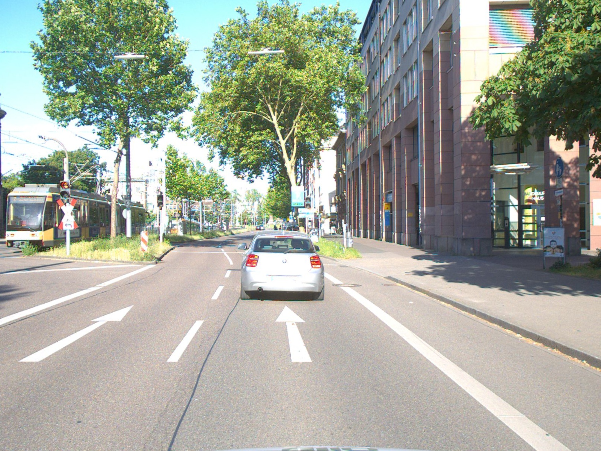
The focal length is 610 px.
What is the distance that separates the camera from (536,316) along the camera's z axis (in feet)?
32.6

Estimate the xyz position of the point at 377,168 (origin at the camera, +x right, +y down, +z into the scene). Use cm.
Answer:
(694, -491, 5453)

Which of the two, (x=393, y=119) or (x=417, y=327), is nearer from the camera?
(x=417, y=327)

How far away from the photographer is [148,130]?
104 ft

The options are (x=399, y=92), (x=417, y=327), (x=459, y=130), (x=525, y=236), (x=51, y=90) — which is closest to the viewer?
(x=417, y=327)

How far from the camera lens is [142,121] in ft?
109

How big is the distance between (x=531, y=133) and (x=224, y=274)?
10161 millimetres

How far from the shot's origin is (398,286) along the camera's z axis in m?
15.9

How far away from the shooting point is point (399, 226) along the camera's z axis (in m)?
43.3

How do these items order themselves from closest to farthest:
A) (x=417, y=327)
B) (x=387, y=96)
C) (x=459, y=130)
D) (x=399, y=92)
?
(x=417, y=327)
(x=459, y=130)
(x=399, y=92)
(x=387, y=96)

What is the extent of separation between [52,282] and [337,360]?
11523 mm

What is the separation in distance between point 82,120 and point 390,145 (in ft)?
82.2

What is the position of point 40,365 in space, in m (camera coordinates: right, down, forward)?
(-2.81, 1.45, 6.55)

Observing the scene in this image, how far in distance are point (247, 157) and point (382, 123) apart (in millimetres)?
15294

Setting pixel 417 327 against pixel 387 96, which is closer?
pixel 417 327

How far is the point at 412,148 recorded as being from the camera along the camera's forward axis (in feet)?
130

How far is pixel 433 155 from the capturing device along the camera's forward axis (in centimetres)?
3393

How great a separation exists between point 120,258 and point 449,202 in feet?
52.3

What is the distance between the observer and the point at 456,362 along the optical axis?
22.8ft

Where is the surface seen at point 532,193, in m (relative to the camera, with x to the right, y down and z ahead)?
(12.13, -1.60, 31.82)

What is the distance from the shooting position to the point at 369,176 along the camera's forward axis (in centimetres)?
5832

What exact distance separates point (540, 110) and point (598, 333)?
8534 mm

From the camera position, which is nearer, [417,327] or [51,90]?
[417,327]
